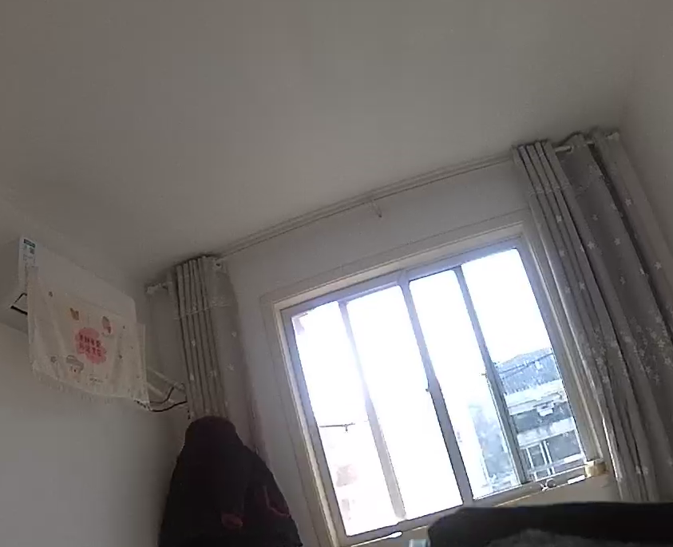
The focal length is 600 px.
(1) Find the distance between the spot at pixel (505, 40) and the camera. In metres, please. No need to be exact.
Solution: Looks like 2.29 metres.
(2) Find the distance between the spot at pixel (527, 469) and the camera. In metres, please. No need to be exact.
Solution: Looks like 2.66 metres.
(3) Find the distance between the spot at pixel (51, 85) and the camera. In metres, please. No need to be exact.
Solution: Looks like 1.94 metres.
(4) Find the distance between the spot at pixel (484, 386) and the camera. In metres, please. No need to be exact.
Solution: Looks like 2.87 metres.
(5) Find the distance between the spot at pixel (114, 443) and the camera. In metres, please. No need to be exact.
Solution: Looks like 2.39 metres.
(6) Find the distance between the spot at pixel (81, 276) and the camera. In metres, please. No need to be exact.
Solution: Looks like 2.41 metres.
